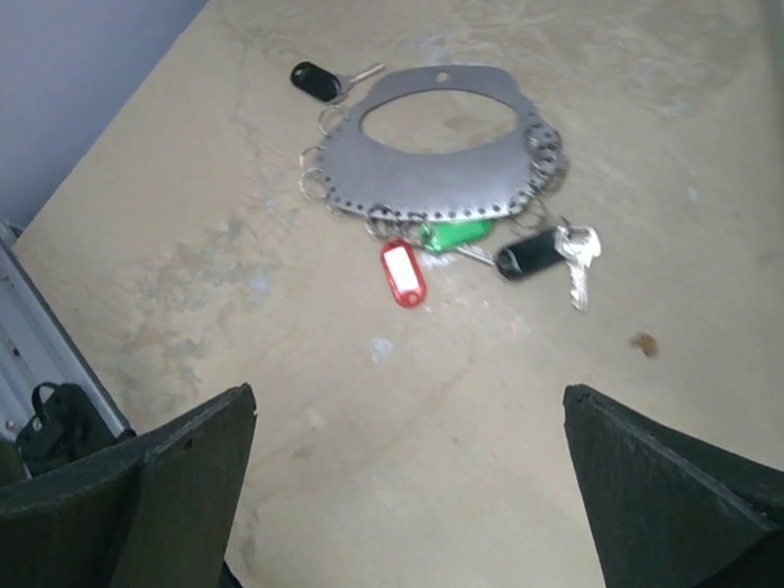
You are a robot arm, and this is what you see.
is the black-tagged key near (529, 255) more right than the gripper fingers Yes.
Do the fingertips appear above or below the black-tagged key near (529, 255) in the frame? Below.
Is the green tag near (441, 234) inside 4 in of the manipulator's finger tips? No.
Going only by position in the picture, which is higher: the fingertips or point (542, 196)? Point (542, 196).
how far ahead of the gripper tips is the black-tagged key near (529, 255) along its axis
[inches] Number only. 7.4
